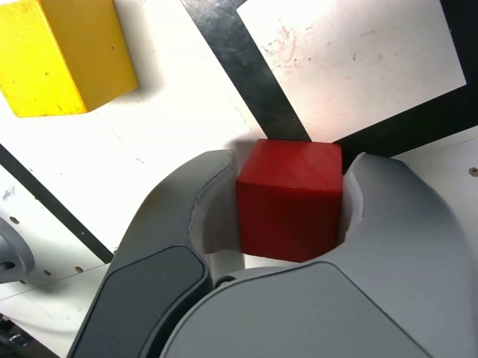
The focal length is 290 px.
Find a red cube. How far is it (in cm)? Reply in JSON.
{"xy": [289, 180], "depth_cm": 11.0}
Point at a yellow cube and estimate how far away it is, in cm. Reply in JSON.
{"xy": [65, 61], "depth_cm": 10.5}
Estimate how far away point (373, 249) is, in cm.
6.5
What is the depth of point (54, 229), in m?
0.244
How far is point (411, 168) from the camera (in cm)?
13.1
